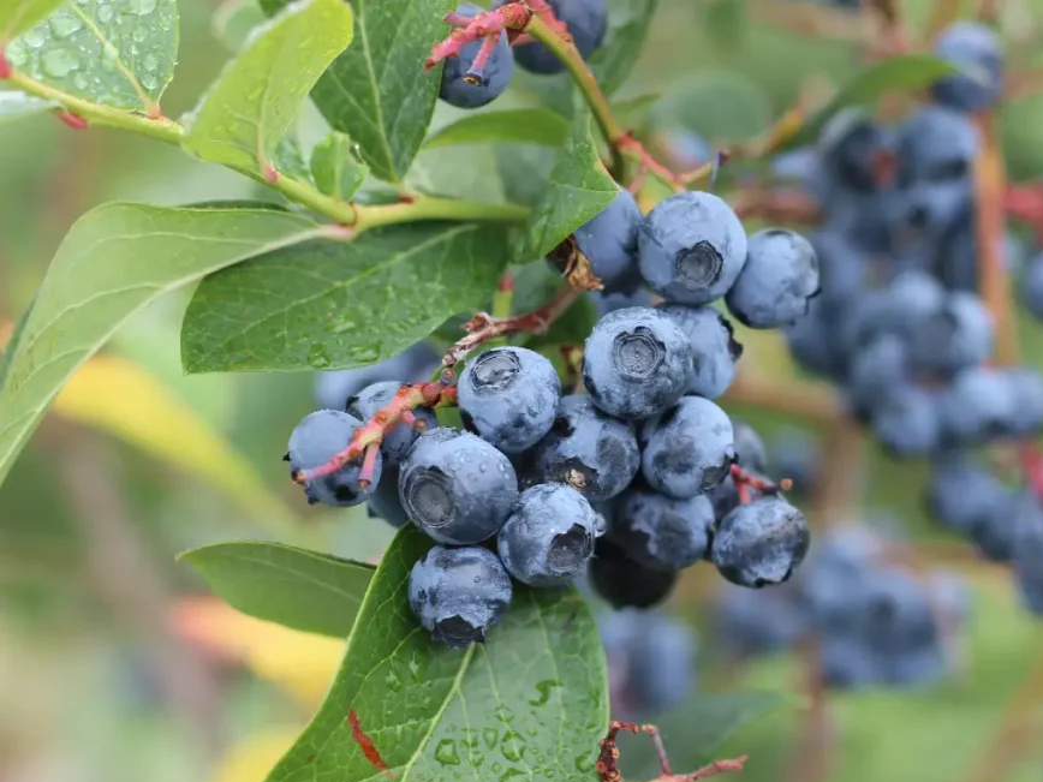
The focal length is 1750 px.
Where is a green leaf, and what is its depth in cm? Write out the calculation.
Pixel: (341, 299)
Opposite edges: (182, 341), (504, 255)
Size in the image = √((504 − 182)² + (341 − 255)²) = 333 px
Physical size ≈ 4.2 cm
Distance from the camera = focal length × physical size / size in the image = 1750 × 4.2 / 333 = 22.1 cm
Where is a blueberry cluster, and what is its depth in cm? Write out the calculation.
Pixel: (857, 613)
Opposite edges: (719, 608), (967, 618)
Size in the image = √((967 − 719)² + (618 − 608)²) = 248 px
Physical size ≈ 5.4 cm
Distance from the camera = focal length × physical size / size in the image = 1750 × 5.4 / 248 = 38.1 cm
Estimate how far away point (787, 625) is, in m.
0.41
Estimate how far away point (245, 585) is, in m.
0.23
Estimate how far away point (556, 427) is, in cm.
21.2
